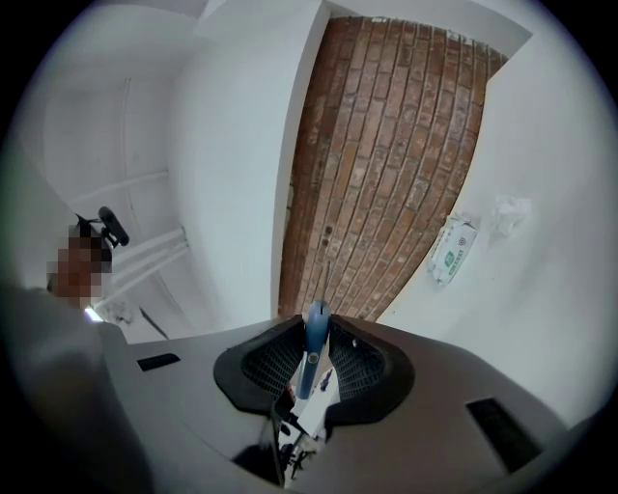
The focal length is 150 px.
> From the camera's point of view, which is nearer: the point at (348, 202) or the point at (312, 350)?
The point at (312, 350) is nearer.
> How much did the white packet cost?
I can't tell its price from the photo.
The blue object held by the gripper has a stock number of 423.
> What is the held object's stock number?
423
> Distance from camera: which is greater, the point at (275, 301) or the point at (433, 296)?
That would be the point at (275, 301).
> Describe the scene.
A gripper with black, textured jaws holds a slim blue object in a white-walled room. Behind it is a strip of exposed brick, with a white packet and some clear plastic lying on a white surface to the right. A person with a blurred face is at the left edge.
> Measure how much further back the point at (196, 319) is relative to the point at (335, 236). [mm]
Close to 1569 mm.
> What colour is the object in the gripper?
It is blue.
